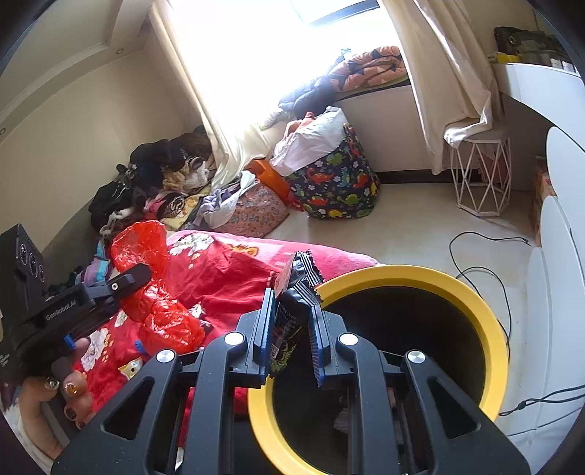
Q: The black snack wrapper seen at (296, 292) and the spot at (384, 178): how much farther off is the second one?
A: 1.3 m
Q: Of the spot at (273, 95) and the spot at (376, 250), which sits deeper in the scene?
A: the spot at (273, 95)
Q: Depth estimate for the spot at (113, 205), please.
A: 1.4 m
Q: Tell me: the spot at (206, 215) or the spot at (357, 94), which is nearer the camera?
A: the spot at (357, 94)
Q: How far does the spot at (190, 86) lie from the point of view of this shot?
A: 1.4 m
